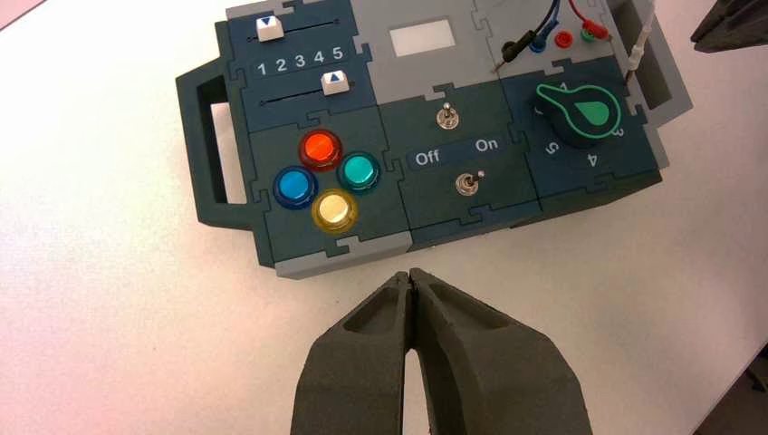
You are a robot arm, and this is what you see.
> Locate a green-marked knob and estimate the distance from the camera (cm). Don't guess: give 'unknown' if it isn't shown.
(580, 111), 28.1 cm
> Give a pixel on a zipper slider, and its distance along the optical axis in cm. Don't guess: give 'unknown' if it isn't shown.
unknown
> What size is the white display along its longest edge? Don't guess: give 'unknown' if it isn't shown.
4.9 cm.
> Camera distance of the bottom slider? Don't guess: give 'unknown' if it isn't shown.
28.5 cm.
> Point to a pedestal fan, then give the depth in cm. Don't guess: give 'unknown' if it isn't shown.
unknown
